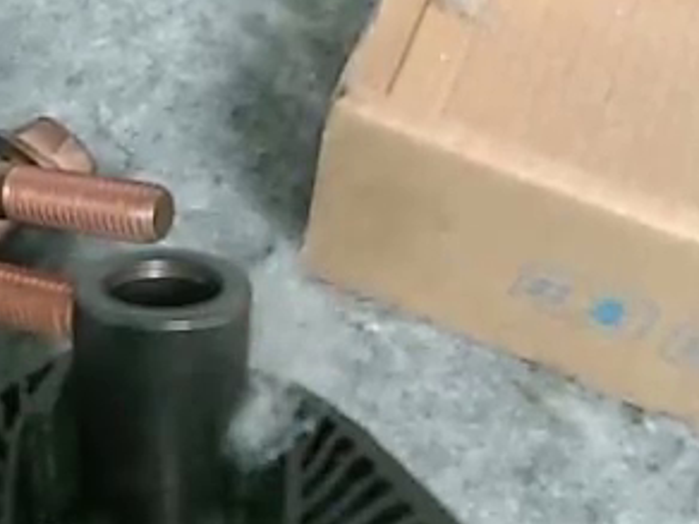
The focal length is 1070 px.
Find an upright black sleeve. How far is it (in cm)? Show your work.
Pixel: (161, 328)
Opposite edges: (70, 430), (226, 436)
Size in pixels = sqrt((226 - 70)^2 + (436 - 430)^2) = 156 px
True size: about 1.7 cm
Distance = focal length * true size / size in pixels = 1070 * 1.7 / 156 = 11.7 cm
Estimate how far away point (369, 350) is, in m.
0.181
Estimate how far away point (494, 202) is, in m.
0.145
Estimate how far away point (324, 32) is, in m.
0.217
